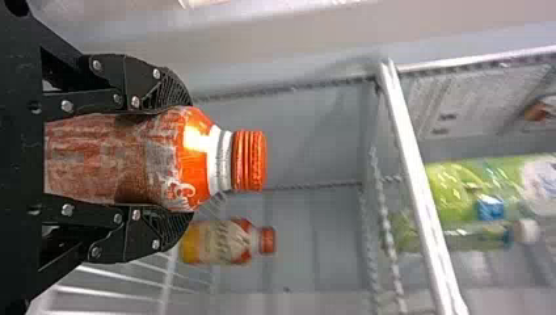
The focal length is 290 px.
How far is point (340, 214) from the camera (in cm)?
55.9
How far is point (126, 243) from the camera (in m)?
0.132
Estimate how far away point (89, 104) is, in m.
0.114
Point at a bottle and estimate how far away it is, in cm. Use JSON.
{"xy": [219, 242], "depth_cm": 37.4}
